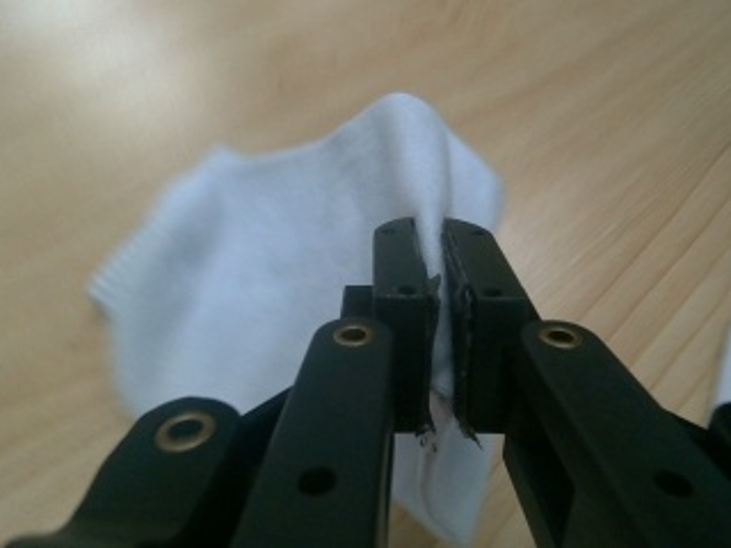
If you measured from the camera, would the spot at (709,53) or the spot at (654,375) be closer? Answer in JSON.
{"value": "spot at (654,375)"}
Which sits closer to the camera, the crumpled sock at (288,297) or the spot at (316,81), in this frame? Answer in JSON.
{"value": "crumpled sock at (288,297)"}
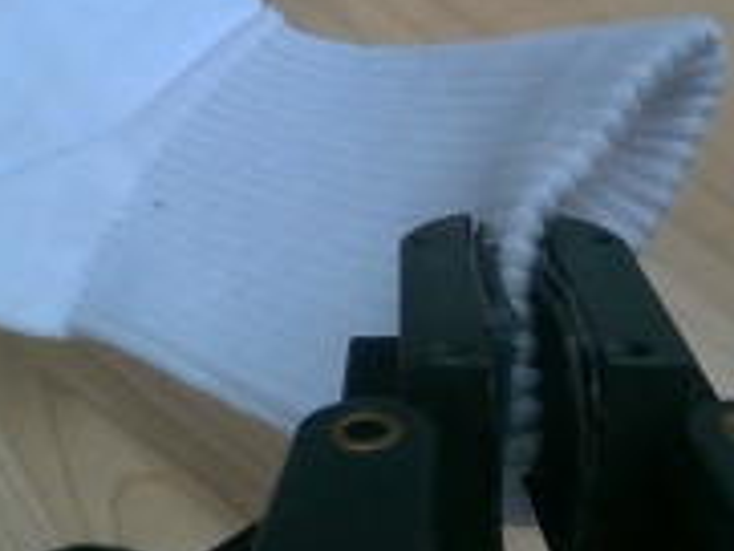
If you measured from the camera, would the spot at (517,83) or the spot at (707,536) be closer? Answer in JSON.
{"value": "spot at (707,536)"}
Which sits closer to the camera, the ribbed cuff at (383,196) or the spot at (658,346), in this frame? Answer in JSON.
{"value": "spot at (658,346)"}
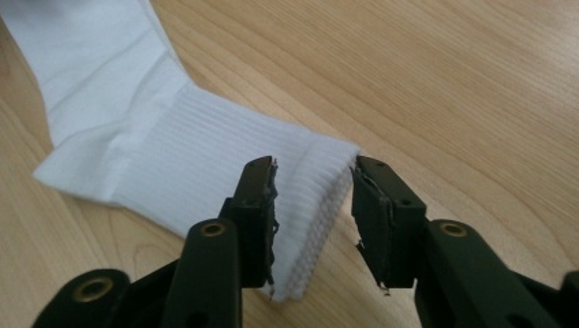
If you measured from the camera, would the spot at (429,69) or the spot at (347,291) be closer? Answer in JSON.
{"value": "spot at (347,291)"}
Which sits closer to the camera, the spot at (156,155) or the spot at (94,75), in this frame? Answer in JSON.
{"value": "spot at (156,155)"}
